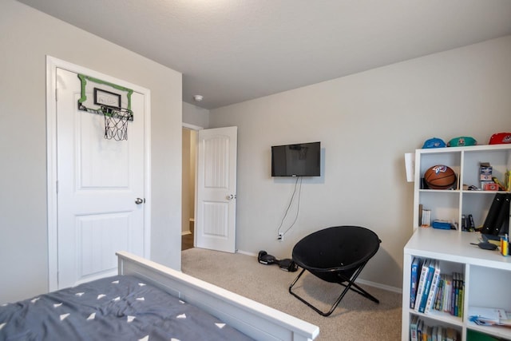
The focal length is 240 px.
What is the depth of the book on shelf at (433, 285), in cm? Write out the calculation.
Edge pixels: (439, 263), (427, 313)
Physical size ≈ 31.5 cm
Size in the image = sqrt((439 - 427)^2 + (313 - 263)^2) = 51 px
Distance from the camera = focal length * physical size / size in the image = 240 * 31.5 / 51 = 148.2 cm
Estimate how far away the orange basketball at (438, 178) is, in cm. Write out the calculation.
Edge pixels: (423, 177), (456, 177)
Physical size ≈ 29.9 cm
Size in the image = 456 - 423 = 33 px
Distance from the camera = focal length * physical size / size in the image = 240 * 29.9 / 33 = 217.5 cm
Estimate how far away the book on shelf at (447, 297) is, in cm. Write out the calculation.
Edge pixels: (448, 277), (446, 312)
Physical size ≈ 21.8 cm
Size in the image = sqrt((448 - 446)^2 + (312 - 277)^2) = 35 px
Distance from the camera = focal length * physical size / size in the image = 240 * 21.8 / 35 = 149.5 cm
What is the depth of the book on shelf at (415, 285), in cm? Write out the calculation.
Edge pixels: (418, 257), (409, 307)
Physical size ≈ 32.1 cm
Size in the image = sqrt((418 - 409)^2 + (307 - 257)^2) = 51 px
Distance from the camera = focal length * physical size / size in the image = 240 * 32.1 / 51 = 151.1 cm
